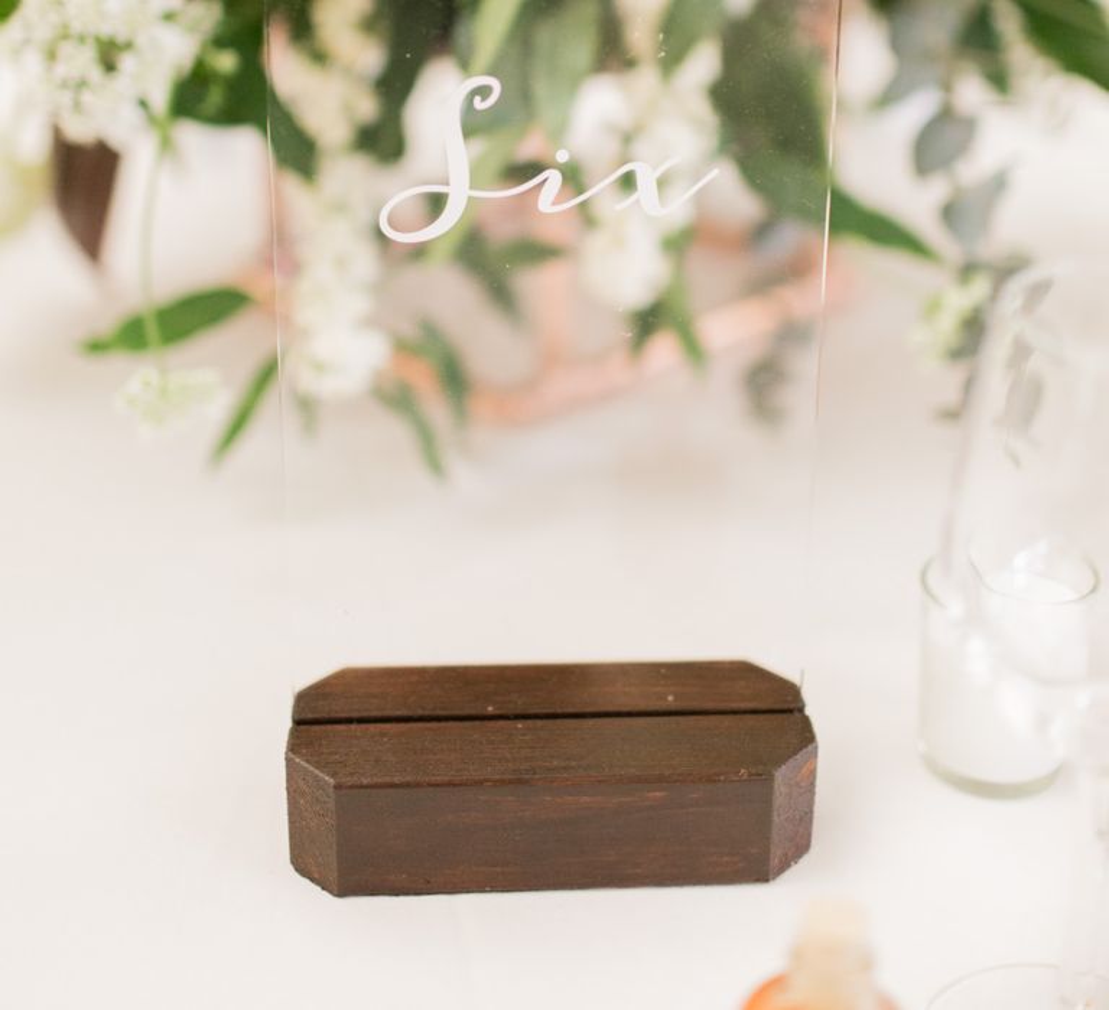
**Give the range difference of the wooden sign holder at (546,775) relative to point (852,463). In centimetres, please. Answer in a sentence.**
My estimate is -19.8 centimeters.

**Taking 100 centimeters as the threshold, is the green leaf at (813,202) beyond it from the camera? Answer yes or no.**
No

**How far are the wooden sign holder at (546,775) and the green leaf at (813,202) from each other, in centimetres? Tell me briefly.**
About 16.2 centimeters apart.

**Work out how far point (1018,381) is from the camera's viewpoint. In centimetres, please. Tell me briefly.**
Somewhere near 63.3 centimeters.

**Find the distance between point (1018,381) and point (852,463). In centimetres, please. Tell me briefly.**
About 22.9 centimeters.

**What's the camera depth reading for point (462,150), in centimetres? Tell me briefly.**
About 66.2 centimeters.

